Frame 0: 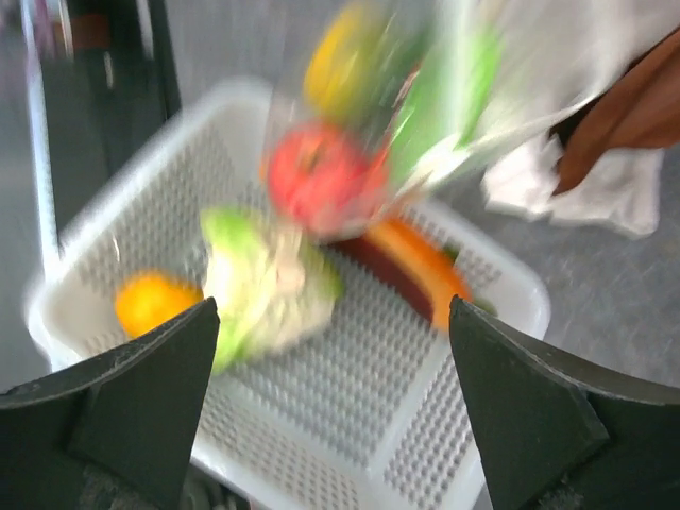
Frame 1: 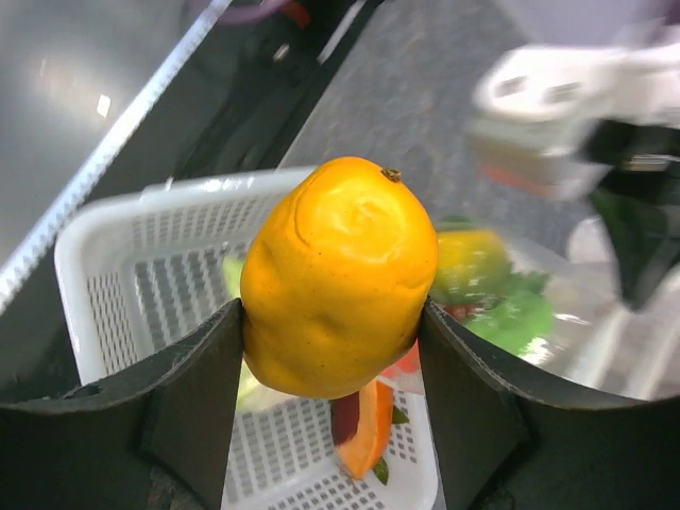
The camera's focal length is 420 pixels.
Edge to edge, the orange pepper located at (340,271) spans 6 centimetres.
